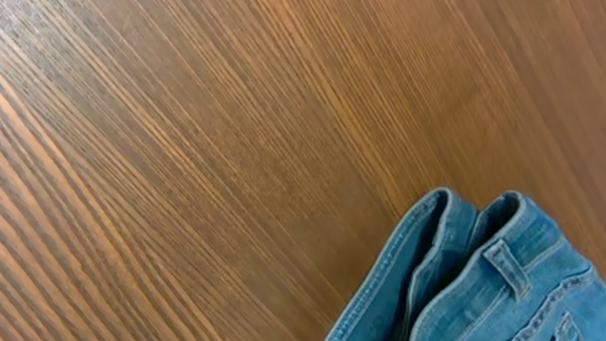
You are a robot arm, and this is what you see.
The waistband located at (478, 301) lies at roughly 27.7 cm from the camera.
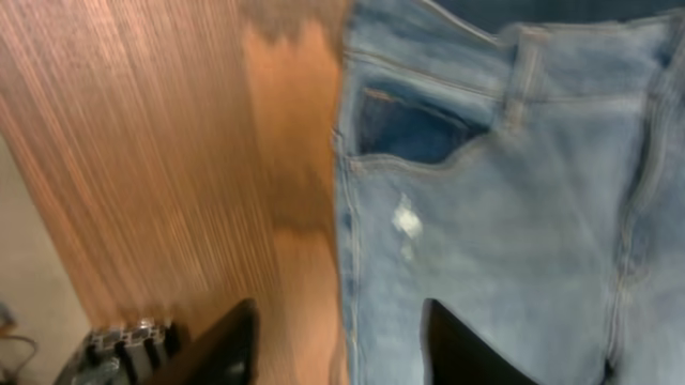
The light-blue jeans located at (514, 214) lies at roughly 24.4 cm from the camera.
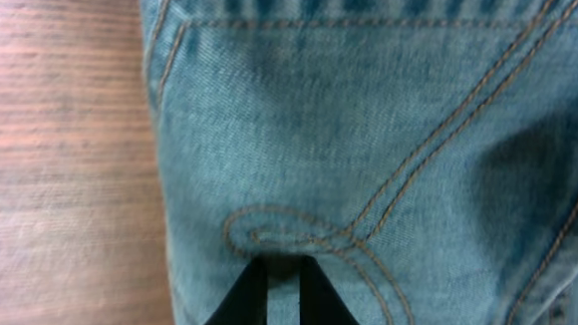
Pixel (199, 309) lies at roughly 13.3 cm from the camera.
